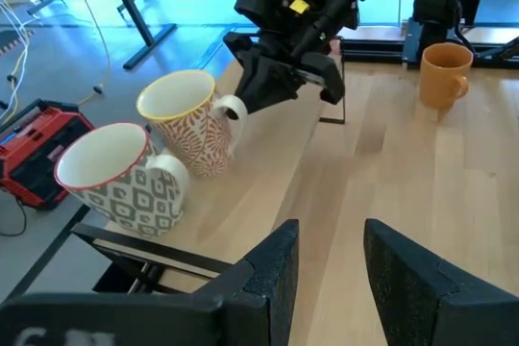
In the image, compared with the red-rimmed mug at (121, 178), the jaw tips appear lower.
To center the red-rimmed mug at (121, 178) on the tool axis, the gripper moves 6.4 inches to the left and 1.4 inches down.
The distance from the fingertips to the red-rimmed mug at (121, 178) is 8.7 inches.
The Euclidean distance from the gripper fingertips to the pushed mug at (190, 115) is 9.6 inches.
